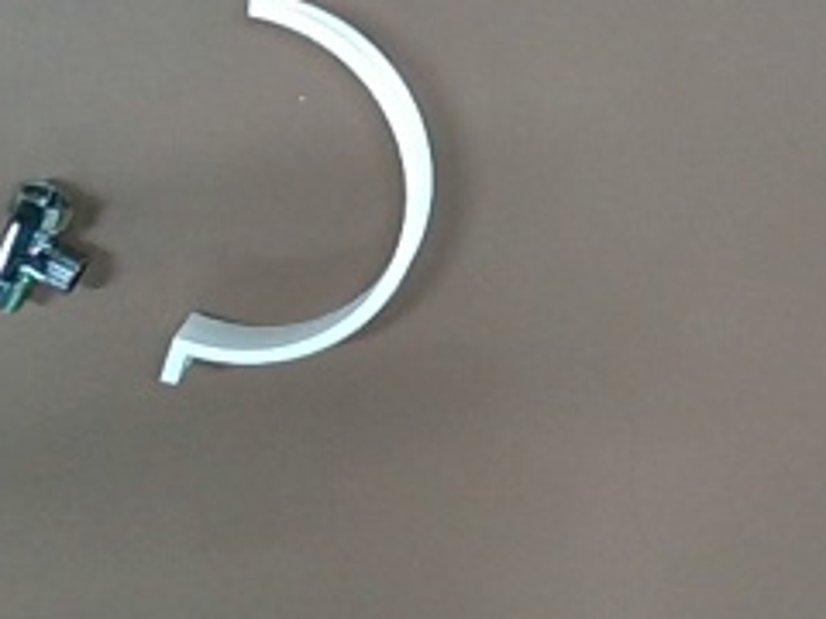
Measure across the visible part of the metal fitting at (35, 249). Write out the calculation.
Real size ≈ 3.7 cm
Edges: (1, 237), (85, 267)
Size in pixels = √((85 − 1)² + (267 − 237)²) = 89 px
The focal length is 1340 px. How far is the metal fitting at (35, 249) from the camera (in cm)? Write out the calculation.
Distance from the camera = focal length × real size / size in pixels = 1340 × 3.7 / 89 = 55.7 cm
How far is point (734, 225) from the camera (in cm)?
57.2
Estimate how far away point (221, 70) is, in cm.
56.7
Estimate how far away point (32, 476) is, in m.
0.617
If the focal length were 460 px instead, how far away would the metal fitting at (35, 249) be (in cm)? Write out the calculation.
Distance from the camera = focal length × real size / size in pixels = 460 × 3.7 / 89 = 19.1 cm
